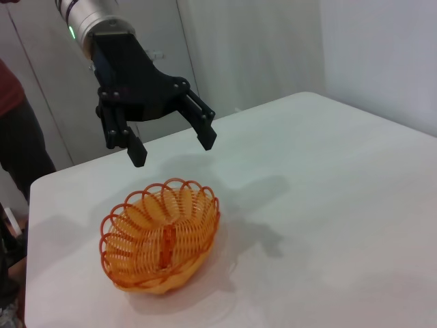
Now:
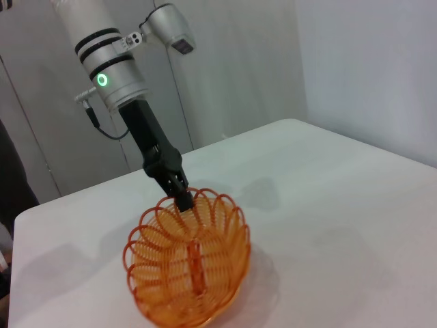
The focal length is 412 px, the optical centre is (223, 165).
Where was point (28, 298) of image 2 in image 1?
[43, 265]
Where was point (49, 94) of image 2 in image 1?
[62, 62]
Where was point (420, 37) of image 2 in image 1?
out of view
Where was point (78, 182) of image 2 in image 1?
[91, 151]
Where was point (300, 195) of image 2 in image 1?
[317, 170]
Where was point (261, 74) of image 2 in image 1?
[279, 45]
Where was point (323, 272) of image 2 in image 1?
[339, 249]
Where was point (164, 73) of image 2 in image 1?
[178, 42]
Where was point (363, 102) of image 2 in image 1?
[385, 76]
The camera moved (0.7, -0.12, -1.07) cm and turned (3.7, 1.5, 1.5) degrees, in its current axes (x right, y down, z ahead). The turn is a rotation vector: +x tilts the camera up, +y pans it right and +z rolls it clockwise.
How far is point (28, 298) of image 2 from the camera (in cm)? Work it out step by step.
Same point in image 1: (43, 265)
Lens distortion: small
Without the rotation = (43, 265) rotated by (-3.7, -1.5, -1.5) degrees = (30, 300)
Parallax in x = 30 - 28 = 2 px, too small to triangulate
Depth by eye ≈ 52.0 cm
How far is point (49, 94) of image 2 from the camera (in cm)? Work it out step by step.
Same point in image 1: (62, 62)
Lens distortion: small
Without the rotation = (62, 62) rotated by (-3.7, -1.5, -1.5) degrees = (49, 93)
Parallax in y = 93 - 94 = -1 px, too small to triangulate
Depth by eye ≈ 196.7 cm
